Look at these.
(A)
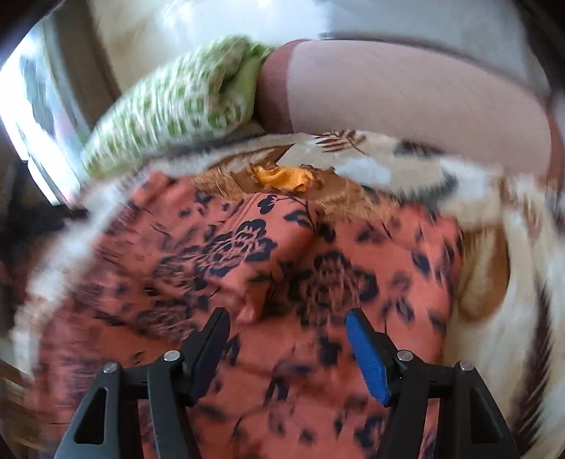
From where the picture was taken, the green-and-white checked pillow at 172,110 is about 37.1 cm away.
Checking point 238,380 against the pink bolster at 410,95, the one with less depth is point 238,380.
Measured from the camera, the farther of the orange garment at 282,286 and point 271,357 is the orange garment at 282,286.
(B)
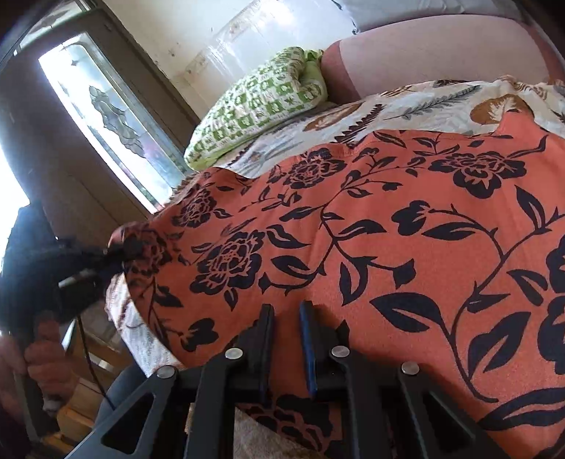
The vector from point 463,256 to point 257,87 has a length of 64.4 cm.
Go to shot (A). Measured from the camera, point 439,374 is 5.6 cm away.
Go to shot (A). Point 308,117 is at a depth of 42.6 cm.
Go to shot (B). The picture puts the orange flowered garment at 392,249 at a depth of 10.3 cm.
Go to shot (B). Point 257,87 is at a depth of 54.5 cm.
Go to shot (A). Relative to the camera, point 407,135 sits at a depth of 36.0 cm.
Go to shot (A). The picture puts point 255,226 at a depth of 21.3 cm.
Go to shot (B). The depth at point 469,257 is 7.5 cm.
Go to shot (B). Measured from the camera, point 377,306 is 9.0 cm away.
